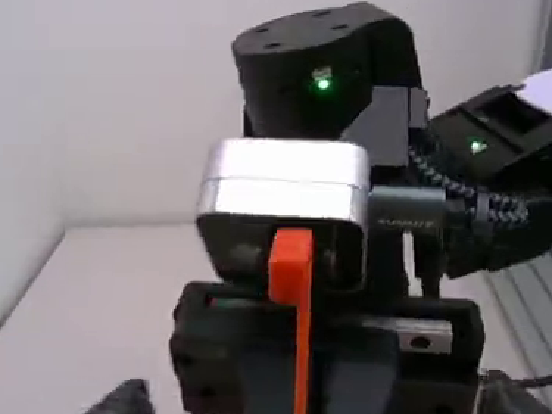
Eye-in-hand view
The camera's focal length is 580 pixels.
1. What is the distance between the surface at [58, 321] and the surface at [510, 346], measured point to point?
59.4 centimeters
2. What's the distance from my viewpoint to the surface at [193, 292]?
19.4 centimeters
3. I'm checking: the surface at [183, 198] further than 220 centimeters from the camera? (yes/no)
no
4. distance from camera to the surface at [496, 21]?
82.5 centimeters
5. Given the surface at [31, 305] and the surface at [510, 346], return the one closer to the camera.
the surface at [510, 346]
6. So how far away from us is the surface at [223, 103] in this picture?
90.0 centimeters
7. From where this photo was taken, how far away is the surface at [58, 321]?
79.6 centimeters
